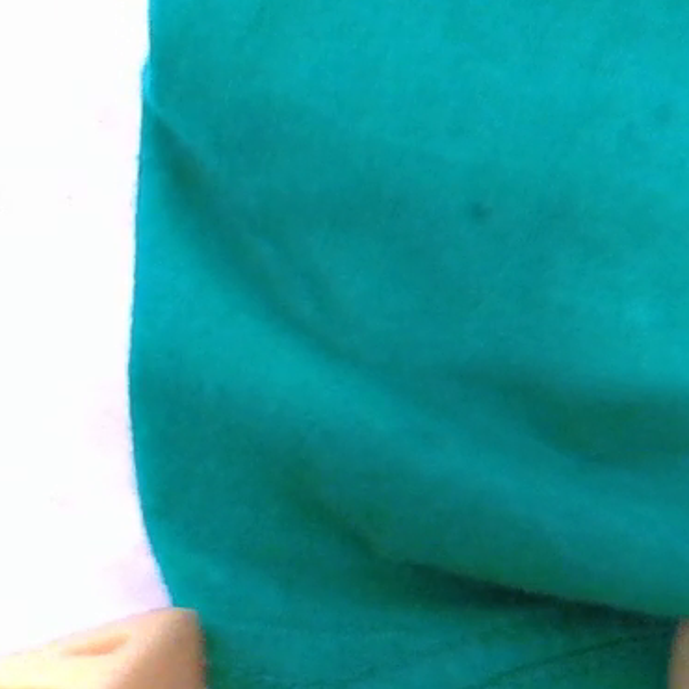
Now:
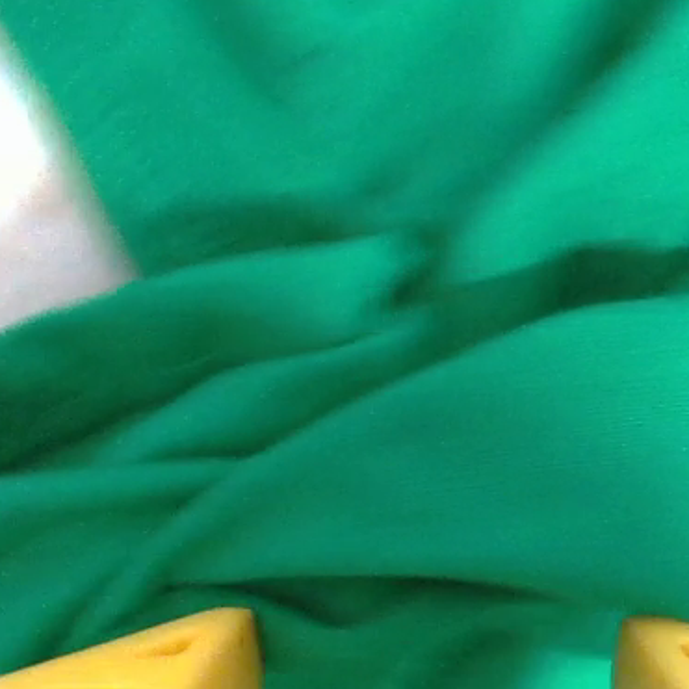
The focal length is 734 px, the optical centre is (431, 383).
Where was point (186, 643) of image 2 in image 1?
on the gripper
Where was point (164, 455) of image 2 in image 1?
moved
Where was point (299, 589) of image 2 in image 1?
moved
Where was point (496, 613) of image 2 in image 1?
moved
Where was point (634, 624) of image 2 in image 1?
on the gripper
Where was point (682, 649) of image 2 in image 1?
on the gripper
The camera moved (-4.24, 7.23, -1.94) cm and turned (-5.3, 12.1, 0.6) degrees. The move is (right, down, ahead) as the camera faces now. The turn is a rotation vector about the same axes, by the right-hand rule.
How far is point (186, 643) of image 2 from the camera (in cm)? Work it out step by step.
Match in image 1: it moves with the camera, so can't triangulate
Depth by eye ≈ 8.2 cm
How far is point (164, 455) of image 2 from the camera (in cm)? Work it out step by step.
Match in image 1: it moved, so can't triangulate
Depth by eye ≈ 10.3 cm
